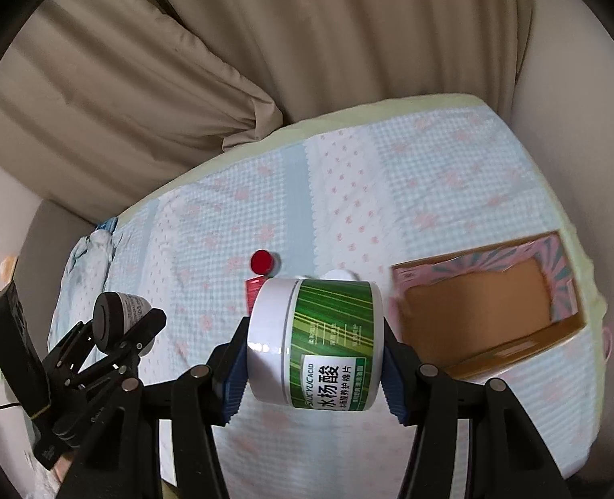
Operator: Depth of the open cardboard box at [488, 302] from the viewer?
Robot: 328 millimeters
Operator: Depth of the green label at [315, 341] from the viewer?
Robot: 86 millimeters
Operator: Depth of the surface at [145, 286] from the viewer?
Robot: 645 millimeters
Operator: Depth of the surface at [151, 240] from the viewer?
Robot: 718 millimeters
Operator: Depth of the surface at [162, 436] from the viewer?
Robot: 420 millimeters
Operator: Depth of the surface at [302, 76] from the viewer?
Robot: 609 millimeters
